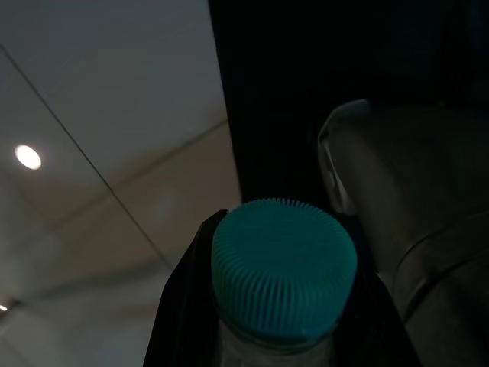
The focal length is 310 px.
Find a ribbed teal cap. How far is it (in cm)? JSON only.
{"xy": [284, 258], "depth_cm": 6.4}
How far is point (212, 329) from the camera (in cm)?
6.7
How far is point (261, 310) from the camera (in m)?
0.059
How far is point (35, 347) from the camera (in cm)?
86.9
